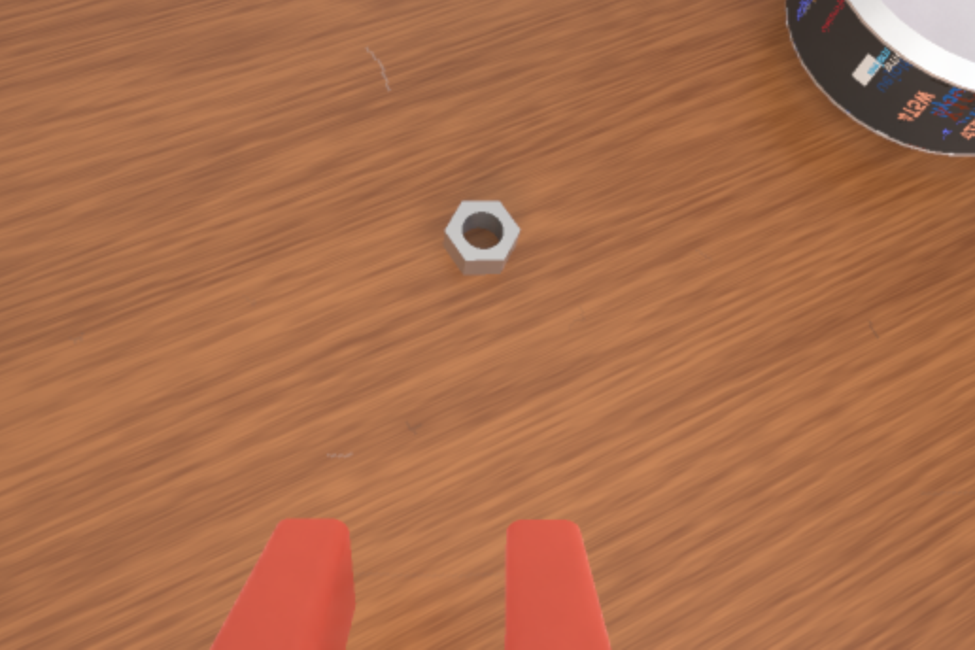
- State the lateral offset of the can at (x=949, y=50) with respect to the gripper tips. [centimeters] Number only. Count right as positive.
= 11.8
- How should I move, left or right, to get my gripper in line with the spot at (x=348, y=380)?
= left
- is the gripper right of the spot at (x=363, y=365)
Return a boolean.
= True
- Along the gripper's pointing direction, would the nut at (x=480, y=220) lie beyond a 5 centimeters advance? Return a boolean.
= True
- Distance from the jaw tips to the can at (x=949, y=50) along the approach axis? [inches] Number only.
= 5.5
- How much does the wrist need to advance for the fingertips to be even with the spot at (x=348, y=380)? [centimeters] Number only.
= 9.3
